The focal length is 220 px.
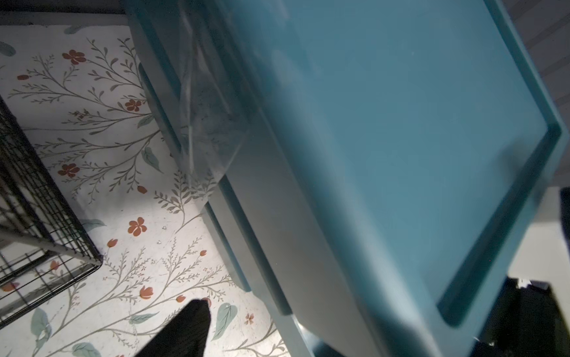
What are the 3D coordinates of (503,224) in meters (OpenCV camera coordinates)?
(0.079, 0.015, 0.076)

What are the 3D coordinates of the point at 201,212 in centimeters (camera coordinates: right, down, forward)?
(-9.0, 3.5, 24.1)

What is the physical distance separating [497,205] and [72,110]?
0.348m

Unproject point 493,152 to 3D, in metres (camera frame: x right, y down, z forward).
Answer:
(0.089, -0.010, 0.092)

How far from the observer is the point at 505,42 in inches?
5.21

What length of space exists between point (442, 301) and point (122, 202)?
10.56 inches

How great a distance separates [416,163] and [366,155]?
2.0cm

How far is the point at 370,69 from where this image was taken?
0.076 meters

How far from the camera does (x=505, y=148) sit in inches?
3.84

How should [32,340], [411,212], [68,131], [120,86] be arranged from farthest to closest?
1. [120,86]
2. [68,131]
3. [32,340]
4. [411,212]

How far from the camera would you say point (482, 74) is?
110 mm

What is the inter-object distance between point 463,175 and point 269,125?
7.1cm

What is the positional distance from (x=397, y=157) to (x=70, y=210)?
27.1 centimetres

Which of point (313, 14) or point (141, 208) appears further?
point (141, 208)

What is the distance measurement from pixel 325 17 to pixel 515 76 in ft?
0.436

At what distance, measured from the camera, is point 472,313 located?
0.191 ft

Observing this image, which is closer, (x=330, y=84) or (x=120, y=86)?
(x=330, y=84)

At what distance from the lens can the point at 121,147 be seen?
0.800 ft

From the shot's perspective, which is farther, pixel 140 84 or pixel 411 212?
pixel 140 84

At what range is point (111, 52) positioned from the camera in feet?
0.895

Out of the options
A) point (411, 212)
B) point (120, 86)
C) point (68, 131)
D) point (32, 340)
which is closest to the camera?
point (411, 212)

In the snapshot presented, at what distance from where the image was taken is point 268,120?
2.20 inches

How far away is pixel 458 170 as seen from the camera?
7.6cm
